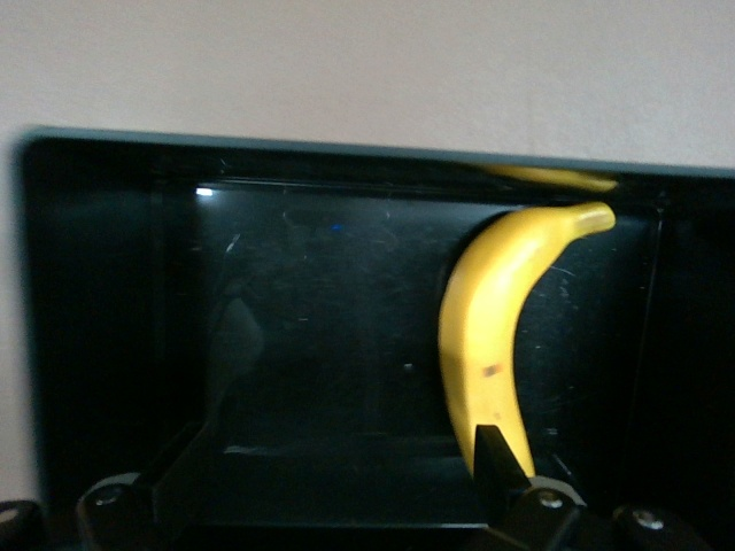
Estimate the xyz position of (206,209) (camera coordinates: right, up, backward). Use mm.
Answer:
(-93, 40, -251)

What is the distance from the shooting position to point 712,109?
0.844ft

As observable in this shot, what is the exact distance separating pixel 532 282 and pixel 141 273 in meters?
0.209

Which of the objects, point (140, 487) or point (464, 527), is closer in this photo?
point (140, 487)

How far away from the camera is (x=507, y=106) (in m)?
0.251

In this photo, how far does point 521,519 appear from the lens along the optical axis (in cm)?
10.0

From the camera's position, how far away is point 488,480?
0.130 metres

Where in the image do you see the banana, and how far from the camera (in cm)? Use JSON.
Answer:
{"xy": [488, 333], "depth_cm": 22.8}

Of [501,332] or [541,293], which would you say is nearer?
[501,332]

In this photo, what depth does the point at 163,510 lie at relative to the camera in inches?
4.65

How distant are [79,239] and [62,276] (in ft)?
0.061

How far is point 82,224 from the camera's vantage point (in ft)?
0.625

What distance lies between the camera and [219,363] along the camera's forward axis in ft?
0.872

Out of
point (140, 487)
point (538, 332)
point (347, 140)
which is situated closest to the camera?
point (140, 487)

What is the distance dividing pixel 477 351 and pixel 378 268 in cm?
7.5

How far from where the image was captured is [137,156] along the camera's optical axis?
0.620 feet

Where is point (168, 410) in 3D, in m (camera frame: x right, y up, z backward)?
(-0.123, -0.079, -0.268)

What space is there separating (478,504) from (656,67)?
28.6 centimetres
